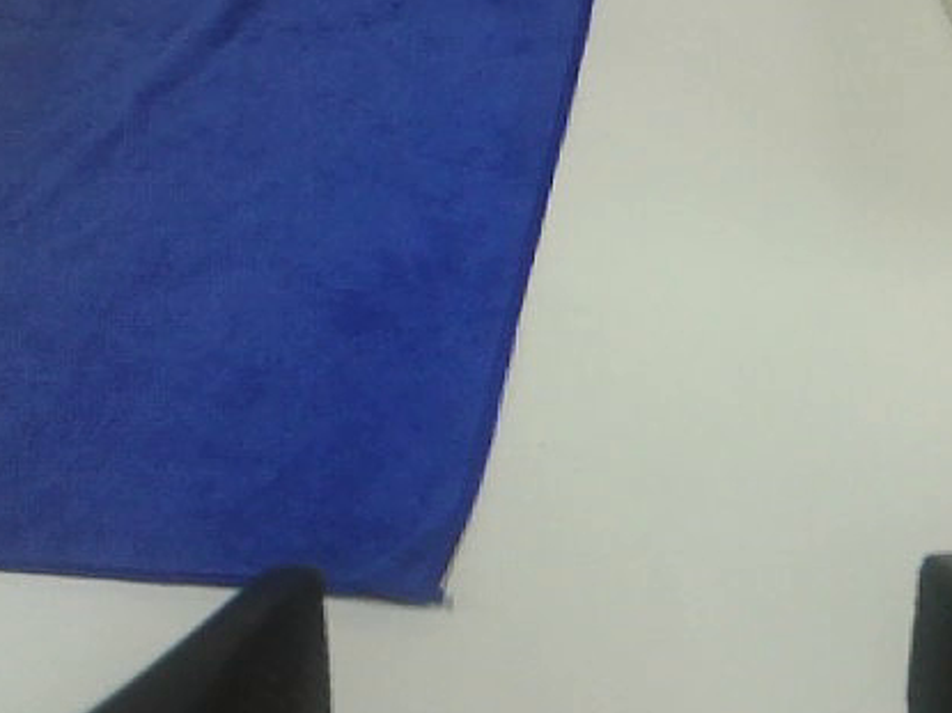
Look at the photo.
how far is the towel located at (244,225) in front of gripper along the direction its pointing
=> 0.373 meters
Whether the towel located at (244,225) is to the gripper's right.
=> no
